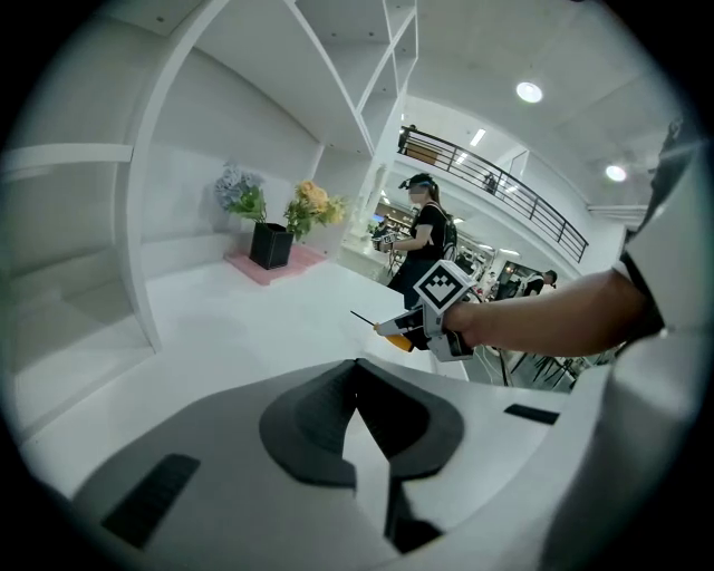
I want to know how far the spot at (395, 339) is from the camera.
12.6 inches.
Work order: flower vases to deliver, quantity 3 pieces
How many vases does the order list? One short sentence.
The order lists 3 pieces.
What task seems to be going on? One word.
Manipulation
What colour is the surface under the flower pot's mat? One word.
White
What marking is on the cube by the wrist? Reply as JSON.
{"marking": "black and white square fiducial marker"}
